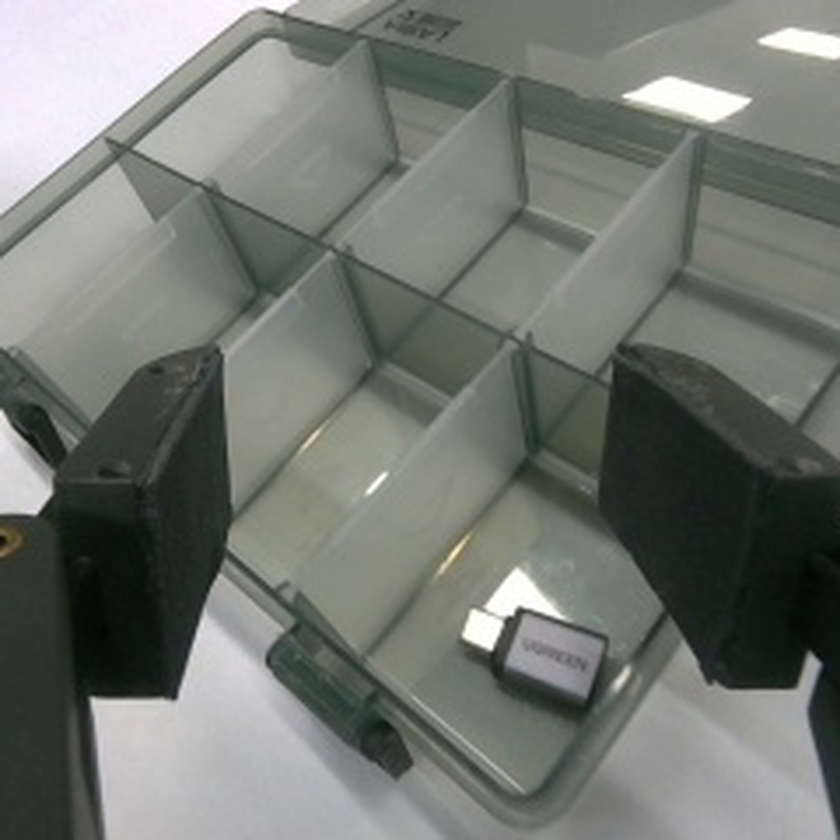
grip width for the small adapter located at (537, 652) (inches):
0.6
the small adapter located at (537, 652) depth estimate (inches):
5.6
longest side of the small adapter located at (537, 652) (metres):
0.026
